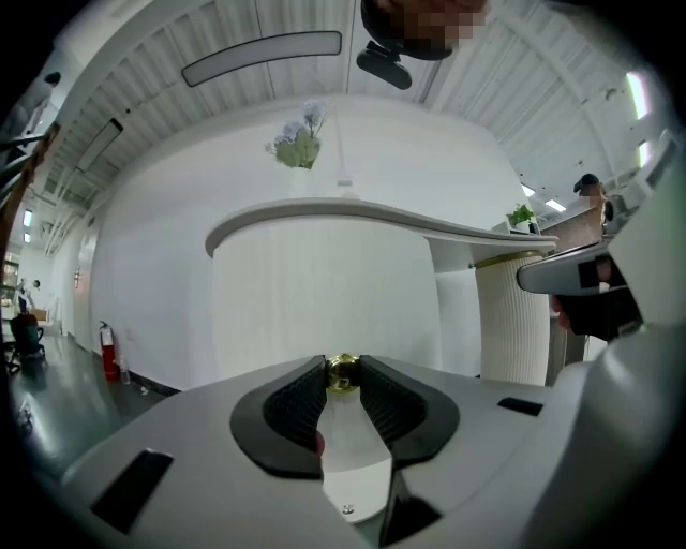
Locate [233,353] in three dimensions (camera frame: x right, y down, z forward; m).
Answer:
(-0.094, 0.066, 0.113)

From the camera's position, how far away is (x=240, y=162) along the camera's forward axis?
864 millimetres

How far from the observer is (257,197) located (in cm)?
82.3

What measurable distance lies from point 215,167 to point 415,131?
5.203 feet

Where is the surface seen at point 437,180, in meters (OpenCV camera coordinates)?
(0.650, -0.655, 0.937)

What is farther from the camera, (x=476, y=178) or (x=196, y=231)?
(x=476, y=178)

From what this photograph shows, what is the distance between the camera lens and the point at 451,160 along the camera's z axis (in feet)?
3.277

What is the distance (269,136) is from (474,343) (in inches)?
75.89

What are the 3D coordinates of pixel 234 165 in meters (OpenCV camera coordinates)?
(-0.750, -0.750, 0.857)

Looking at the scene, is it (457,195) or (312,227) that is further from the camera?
(457,195)

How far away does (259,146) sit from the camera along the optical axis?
0.897 meters

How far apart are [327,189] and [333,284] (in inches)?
35.39

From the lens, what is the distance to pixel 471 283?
2.631 ft

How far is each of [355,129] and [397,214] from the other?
4.204 feet

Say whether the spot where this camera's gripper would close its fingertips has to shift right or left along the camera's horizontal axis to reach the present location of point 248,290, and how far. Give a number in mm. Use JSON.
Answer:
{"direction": "left", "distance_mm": 83}

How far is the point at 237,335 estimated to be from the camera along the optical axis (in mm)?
114

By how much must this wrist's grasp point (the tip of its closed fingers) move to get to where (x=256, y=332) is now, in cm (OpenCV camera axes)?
(-7.4, -0.9, 0.1)

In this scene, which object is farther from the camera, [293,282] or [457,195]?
[457,195]

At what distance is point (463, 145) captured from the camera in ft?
3.505

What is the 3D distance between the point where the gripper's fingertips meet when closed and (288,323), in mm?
51

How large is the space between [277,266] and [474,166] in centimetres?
175.6

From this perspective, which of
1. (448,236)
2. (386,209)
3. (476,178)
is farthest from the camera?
(476,178)

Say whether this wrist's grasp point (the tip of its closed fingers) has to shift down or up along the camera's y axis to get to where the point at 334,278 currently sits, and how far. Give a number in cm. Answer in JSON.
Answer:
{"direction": "up", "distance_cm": 5.1}

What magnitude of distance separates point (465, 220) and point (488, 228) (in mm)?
223

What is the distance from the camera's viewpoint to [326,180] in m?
0.869

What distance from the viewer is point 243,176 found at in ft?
2.772

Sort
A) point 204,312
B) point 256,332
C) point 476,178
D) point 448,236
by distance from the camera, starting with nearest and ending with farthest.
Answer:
point 256,332, point 448,236, point 204,312, point 476,178
